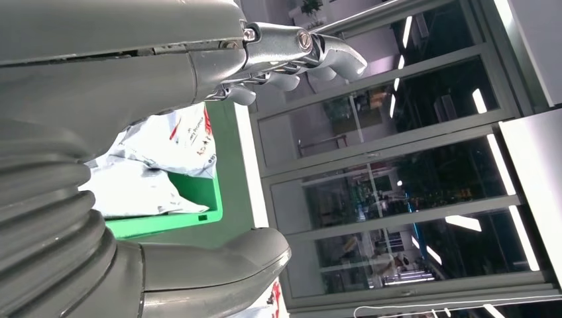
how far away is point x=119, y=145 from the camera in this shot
0.309 m
